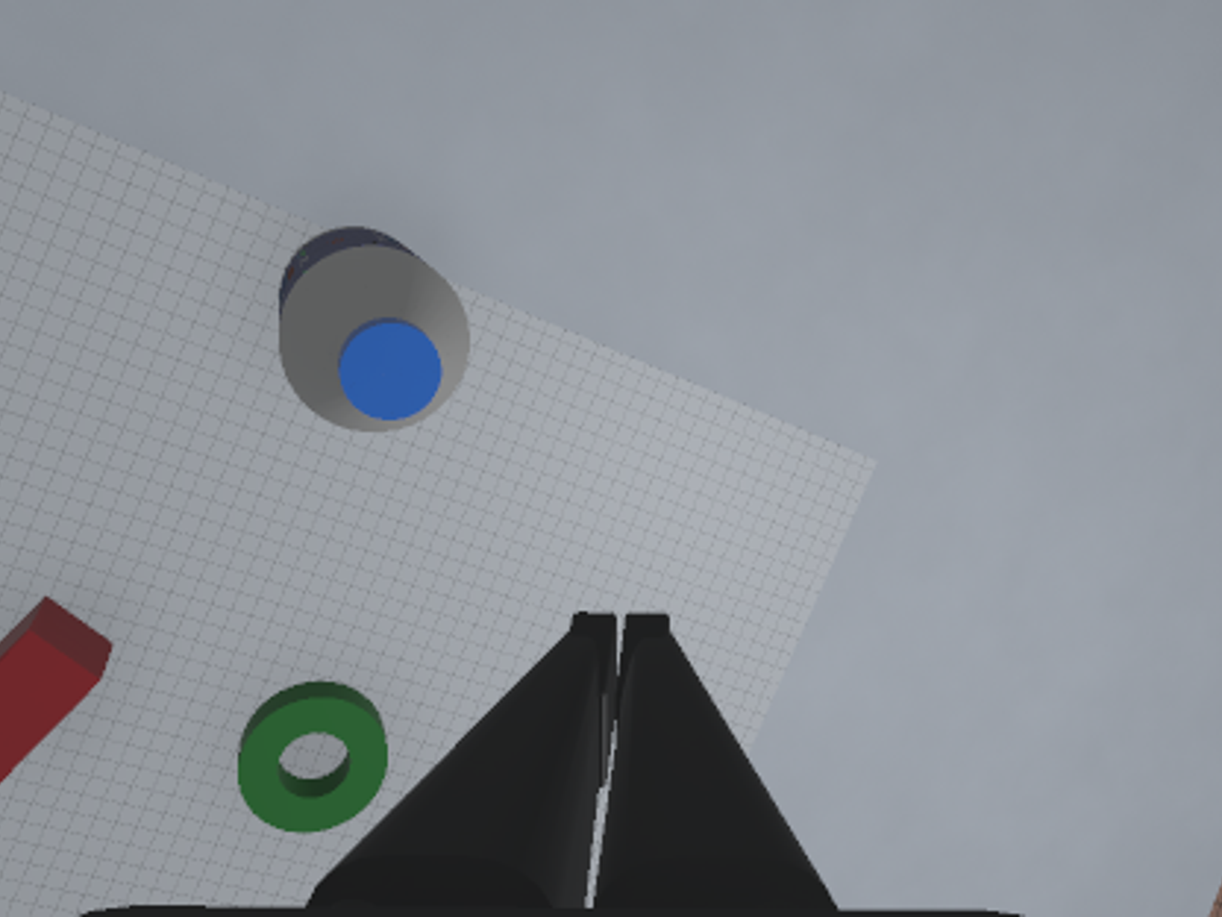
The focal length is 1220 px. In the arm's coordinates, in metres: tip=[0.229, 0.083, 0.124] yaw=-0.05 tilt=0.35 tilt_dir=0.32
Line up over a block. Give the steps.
Block: pixel (30, 689)
Spot straight below the gripper: (433, 375)
Error right in the image ≈ -0.147 m
Error up in the image ≈ -0.152 m
Image right, in the arm's axes = (cos(yaw), sin(yaw)) = (cos(-0.05), sin(-0.05)) = (0.999, -0.050)
Image up, in the arm's axes = (-sin(yaw), cos(yaw)) = (0.050, 0.999)
Move = error right · image right + error up · image up = -0.147 · (0.999, -0.050) + (-0.152) · (0.050, 0.999) = (-0.154, -0.144) m
Target = tip + move = (0.229, 0.083) + (-0.154, -0.144) = (0.075, -0.061) m
Distance to move = √((-0.154)² + (-0.144)²) = 0.211 m
Already lined up (within 0.02 m)? 0.211 ≥ 0.02, so no
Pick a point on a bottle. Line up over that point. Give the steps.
Bottle: pixel (377, 354)
Spot straight below the gripper: (433, 375)
Error right in the image ≈ -0.016 m
Error up in the image ≈ 0.007 m
Image right, in the arm's axes = (cos(yaw), sin(yaw)) = (cos(-0.05), sin(-0.05)) = (0.999, -0.050)
Image up, in the arm's axes = (-sin(yaw), cos(yaw)) = (0.050, 0.999)
Move = error right · image right + error up · image up = -0.016 · (0.999, -0.050) + 0.007 · (0.050, 0.999) = (-0.016, 0.008) m
Target = tip + move = (0.229, 0.083) + (-0.016, 0.008) = (0.213, 0.091) m
Distance to move = √((-0.016)² + 0.008²) = 0.018 m
Already lined up (within 0.02 m)? 0.018 < 0.02, so yes
